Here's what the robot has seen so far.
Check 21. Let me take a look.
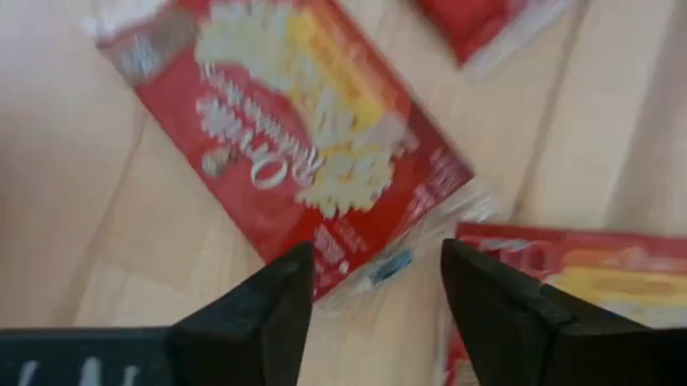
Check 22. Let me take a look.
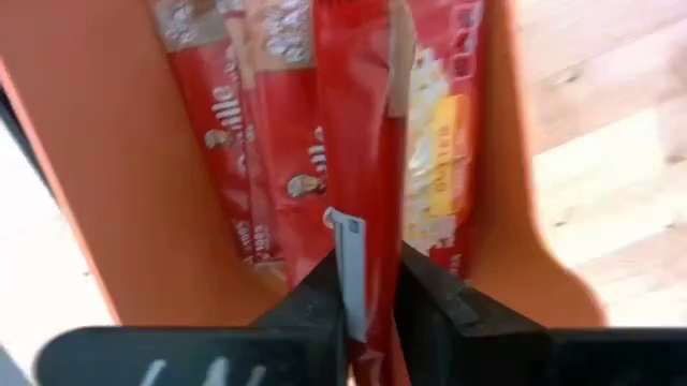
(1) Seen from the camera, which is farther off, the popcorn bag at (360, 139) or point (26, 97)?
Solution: Point (26, 97)
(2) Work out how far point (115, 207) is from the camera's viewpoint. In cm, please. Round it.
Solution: About 14cm
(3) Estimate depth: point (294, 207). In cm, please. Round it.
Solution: About 17cm
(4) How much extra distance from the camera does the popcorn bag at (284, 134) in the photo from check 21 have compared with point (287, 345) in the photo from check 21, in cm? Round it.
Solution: About 9cm
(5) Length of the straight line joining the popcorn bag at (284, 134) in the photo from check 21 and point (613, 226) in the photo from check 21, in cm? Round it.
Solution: About 17cm
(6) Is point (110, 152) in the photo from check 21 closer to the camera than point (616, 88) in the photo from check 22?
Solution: Yes
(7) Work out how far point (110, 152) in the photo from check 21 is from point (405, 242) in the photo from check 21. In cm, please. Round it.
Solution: About 15cm
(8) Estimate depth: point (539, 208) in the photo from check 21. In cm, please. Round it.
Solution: About 17cm
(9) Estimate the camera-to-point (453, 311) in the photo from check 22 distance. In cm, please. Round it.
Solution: About 6cm
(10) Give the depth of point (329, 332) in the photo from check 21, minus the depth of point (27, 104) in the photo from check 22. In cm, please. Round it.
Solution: 6cm
